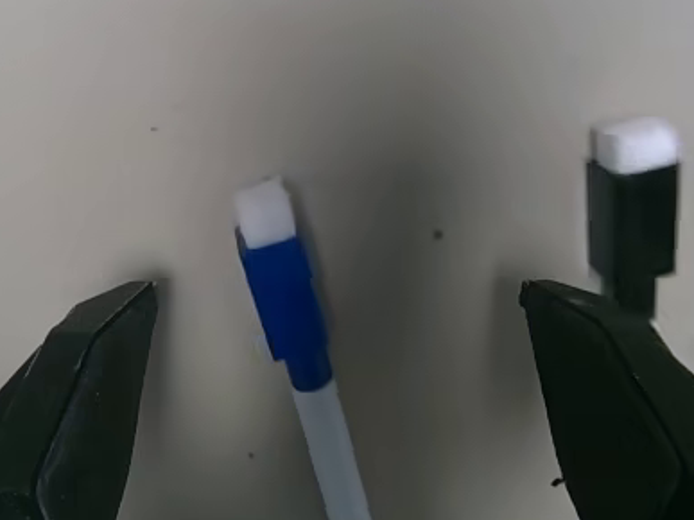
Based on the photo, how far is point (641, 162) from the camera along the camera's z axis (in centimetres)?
15.0

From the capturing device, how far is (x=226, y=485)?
167 millimetres

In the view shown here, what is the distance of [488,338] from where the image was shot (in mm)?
164

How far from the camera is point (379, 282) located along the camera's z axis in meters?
0.152

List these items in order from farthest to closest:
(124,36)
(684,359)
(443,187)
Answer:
(684,359)
(443,187)
(124,36)

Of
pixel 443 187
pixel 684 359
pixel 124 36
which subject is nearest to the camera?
pixel 124 36

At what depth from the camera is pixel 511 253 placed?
156mm

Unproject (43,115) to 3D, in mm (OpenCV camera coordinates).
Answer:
(-55, -26, 123)

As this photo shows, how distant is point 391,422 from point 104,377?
0.087 meters

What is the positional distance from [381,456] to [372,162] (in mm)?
74

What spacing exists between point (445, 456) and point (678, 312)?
6.3 centimetres

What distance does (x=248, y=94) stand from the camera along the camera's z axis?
130 millimetres

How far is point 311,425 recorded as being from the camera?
0.518 feet

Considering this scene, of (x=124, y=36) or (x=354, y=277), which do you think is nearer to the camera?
(x=124, y=36)

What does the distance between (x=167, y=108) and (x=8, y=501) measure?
0.253 feet

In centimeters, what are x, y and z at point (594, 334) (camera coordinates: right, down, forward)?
(3.4, 1.0, 10.4)

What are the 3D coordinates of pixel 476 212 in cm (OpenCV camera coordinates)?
(2.6, -1.0, 15.0)

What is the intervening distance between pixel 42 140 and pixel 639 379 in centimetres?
10.5

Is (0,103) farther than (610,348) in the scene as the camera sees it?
Yes

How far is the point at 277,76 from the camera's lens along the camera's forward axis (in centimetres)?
12.9

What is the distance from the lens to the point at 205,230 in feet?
0.456

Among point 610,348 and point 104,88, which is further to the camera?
point 104,88

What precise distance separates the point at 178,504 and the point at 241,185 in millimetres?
82
